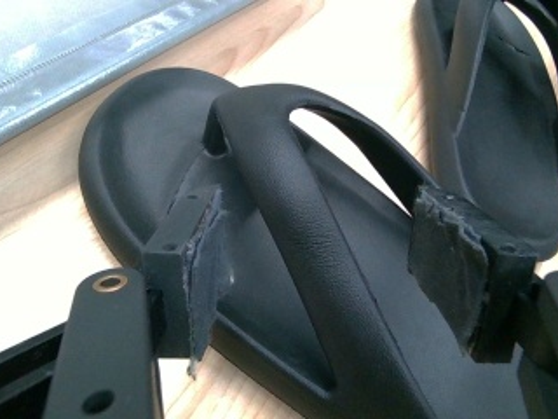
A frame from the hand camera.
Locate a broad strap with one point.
(304, 210)
